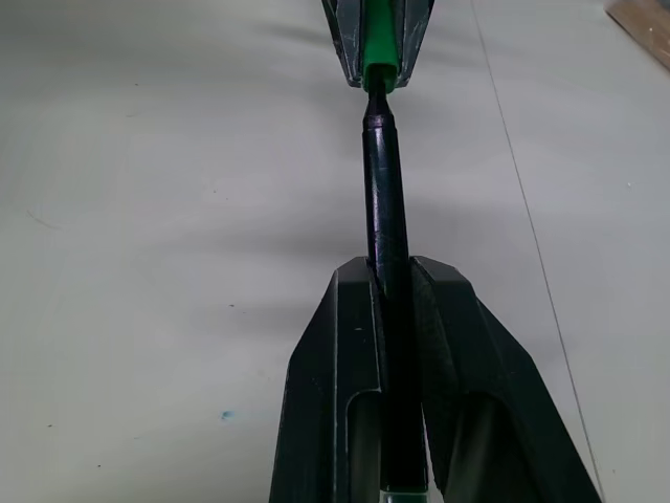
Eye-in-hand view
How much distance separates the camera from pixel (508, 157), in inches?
12.3

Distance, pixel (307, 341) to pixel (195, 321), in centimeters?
13.1

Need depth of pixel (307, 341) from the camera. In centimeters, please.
6.8

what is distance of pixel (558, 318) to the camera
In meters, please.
0.267

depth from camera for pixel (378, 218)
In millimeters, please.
95

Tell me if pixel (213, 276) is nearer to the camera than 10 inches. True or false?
true

